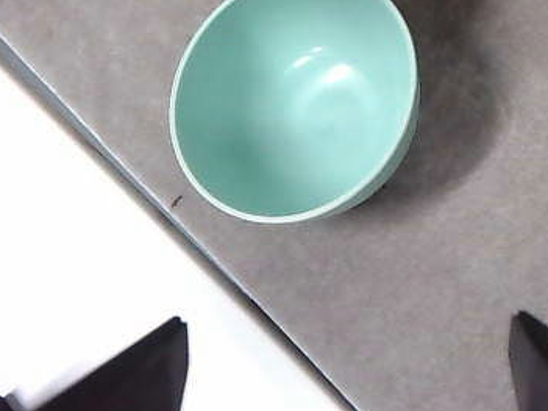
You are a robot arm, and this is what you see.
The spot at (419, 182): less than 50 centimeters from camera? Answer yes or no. yes
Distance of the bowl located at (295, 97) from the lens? 36.3 centimeters
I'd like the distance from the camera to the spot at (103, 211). 40.7 centimeters
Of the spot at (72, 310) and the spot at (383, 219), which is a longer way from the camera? the spot at (72, 310)
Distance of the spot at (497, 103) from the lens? 32.1 centimeters
